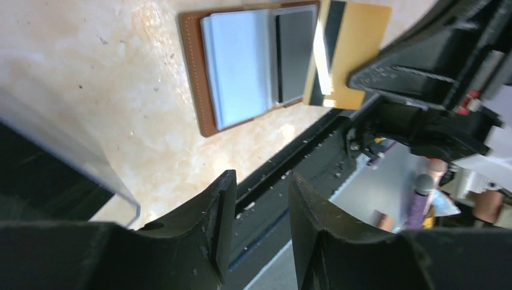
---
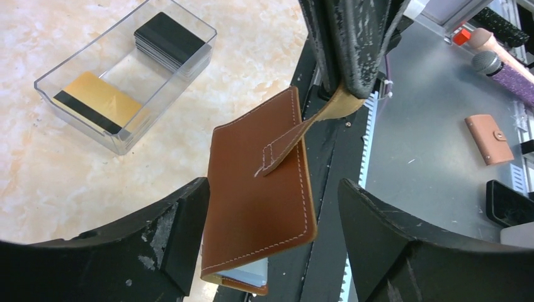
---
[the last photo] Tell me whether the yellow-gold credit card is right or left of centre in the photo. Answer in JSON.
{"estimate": "left"}
